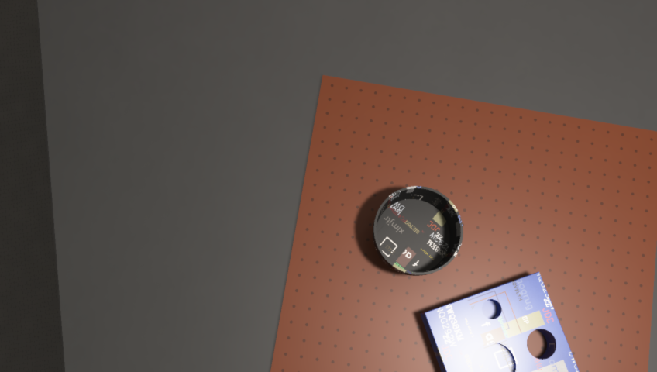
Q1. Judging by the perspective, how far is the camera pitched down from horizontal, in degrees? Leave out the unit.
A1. 78

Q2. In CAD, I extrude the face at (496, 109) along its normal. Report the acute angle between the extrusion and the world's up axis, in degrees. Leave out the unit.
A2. 1

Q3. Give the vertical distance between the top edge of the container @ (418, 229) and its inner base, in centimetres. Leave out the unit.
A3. 4.0

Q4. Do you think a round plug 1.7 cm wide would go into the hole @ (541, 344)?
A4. yep

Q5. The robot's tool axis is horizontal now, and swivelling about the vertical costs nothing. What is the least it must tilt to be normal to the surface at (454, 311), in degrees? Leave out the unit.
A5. 90

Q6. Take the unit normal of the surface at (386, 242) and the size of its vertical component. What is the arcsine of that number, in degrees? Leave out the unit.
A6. 90

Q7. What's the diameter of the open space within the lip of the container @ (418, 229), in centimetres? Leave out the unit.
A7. 8.4

